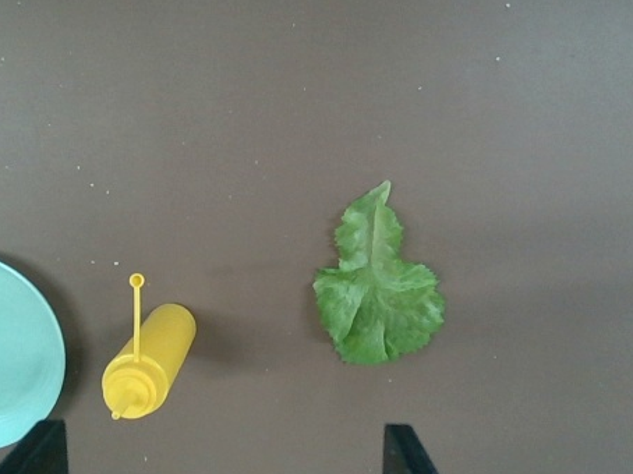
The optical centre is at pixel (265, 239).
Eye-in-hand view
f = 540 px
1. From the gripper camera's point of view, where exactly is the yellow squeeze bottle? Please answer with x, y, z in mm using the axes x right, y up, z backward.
(-83, -86, -381)
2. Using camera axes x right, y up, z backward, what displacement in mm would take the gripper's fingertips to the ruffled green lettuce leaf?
(114, 15, -335)
